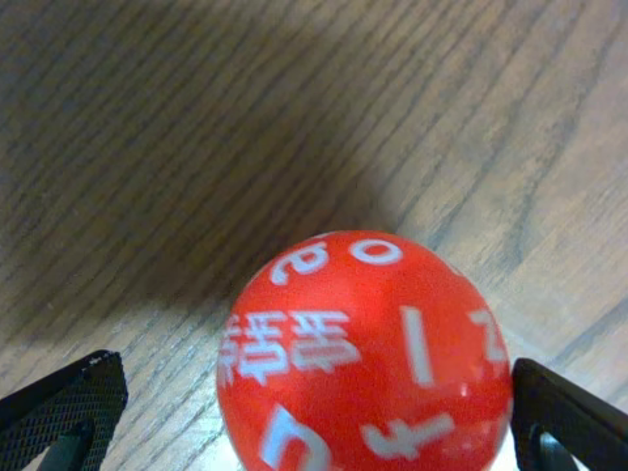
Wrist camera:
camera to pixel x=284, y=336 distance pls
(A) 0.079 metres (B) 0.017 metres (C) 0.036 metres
A
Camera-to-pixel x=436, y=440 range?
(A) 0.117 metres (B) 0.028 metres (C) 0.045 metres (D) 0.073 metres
D
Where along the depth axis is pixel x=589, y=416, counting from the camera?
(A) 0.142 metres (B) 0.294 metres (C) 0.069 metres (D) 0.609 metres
C
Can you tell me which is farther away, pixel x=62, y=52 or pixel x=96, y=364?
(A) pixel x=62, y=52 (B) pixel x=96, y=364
A
